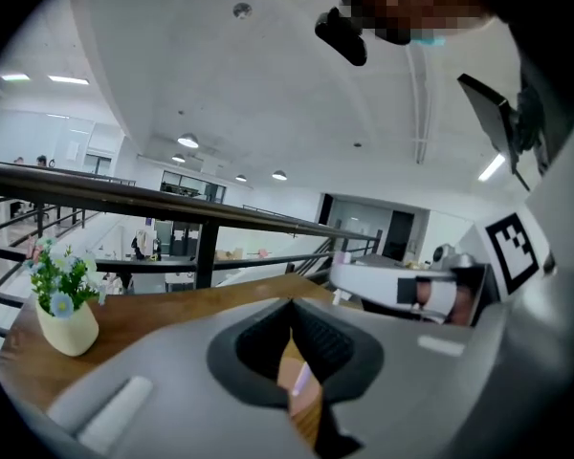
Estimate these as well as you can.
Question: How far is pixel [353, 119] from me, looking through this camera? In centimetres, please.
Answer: 259.6

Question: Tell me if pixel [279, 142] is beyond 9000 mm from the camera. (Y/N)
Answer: N

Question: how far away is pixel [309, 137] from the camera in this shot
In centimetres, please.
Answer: 379.6

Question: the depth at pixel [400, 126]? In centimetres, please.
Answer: 223.7

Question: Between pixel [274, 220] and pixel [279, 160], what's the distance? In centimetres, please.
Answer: 581.2

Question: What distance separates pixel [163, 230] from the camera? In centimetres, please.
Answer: 576.0

